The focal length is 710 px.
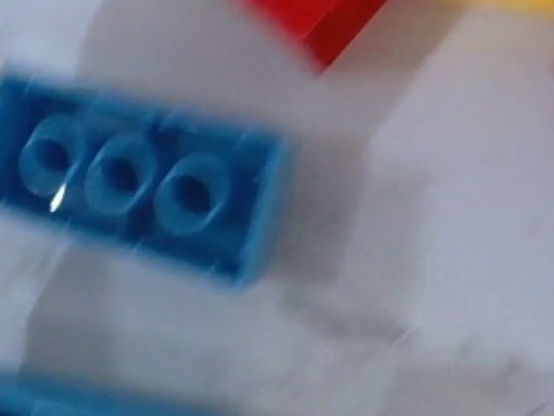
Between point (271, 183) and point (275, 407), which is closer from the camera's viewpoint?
point (271, 183)

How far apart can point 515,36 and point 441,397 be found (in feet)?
0.253

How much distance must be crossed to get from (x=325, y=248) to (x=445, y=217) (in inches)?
1.04

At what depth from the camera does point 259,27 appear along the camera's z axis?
16.0cm

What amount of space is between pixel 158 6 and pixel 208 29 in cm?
1.4

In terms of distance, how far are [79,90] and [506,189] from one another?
0.091m

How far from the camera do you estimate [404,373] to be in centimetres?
15.3

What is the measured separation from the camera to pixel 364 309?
0.509 feet

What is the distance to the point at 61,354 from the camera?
169mm

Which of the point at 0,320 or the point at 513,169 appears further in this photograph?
the point at 0,320

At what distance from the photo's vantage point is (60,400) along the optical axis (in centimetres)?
14.9

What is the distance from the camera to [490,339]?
150 millimetres

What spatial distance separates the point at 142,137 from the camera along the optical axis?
0.144 metres

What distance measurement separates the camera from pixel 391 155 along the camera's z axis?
15.4 cm

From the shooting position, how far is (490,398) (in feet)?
0.492

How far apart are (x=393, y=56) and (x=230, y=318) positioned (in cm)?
6.8

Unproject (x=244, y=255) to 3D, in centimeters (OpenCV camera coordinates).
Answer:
(-0.6, 0.9, 13.8)

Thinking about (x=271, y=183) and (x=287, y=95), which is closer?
(x=271, y=183)

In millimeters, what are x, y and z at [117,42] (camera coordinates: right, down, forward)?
(-38, -39, 166)

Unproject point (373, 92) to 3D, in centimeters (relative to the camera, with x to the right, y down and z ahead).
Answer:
(2.1, -2.5, 15.5)

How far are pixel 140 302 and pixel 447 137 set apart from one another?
79 millimetres
